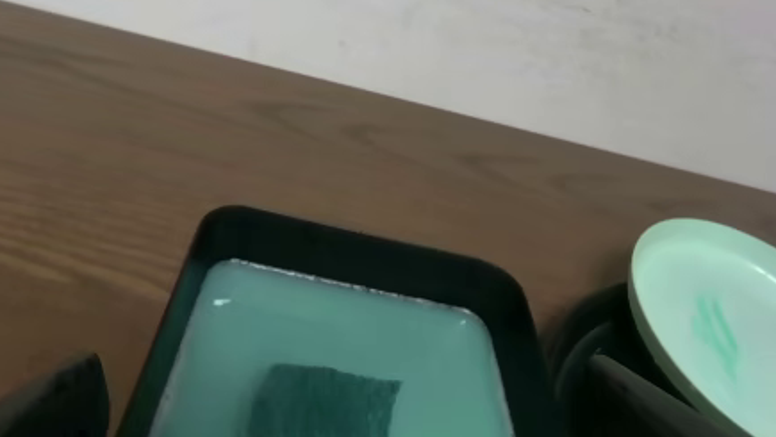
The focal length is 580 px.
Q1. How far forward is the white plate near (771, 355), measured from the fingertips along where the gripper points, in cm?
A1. 21.8

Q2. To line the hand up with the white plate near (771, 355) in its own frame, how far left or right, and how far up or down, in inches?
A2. 11.1 right and 7.7 down

